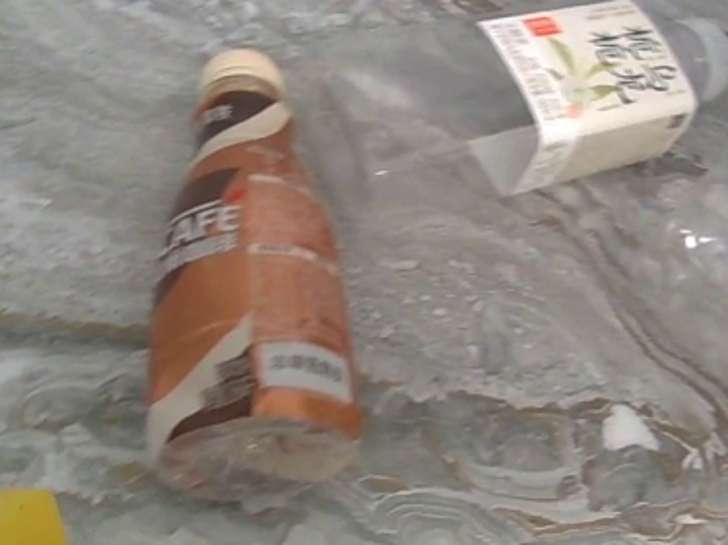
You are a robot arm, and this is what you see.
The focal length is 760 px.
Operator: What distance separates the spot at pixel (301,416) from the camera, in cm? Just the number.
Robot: 19.9
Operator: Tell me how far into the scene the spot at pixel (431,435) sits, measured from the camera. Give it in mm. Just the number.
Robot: 266
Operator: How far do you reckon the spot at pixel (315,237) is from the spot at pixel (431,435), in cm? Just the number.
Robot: 8.3
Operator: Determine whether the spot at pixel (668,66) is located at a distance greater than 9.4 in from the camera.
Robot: Yes.
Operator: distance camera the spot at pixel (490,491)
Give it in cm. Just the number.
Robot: 25.9
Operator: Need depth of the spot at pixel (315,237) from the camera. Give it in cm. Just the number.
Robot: 23.8
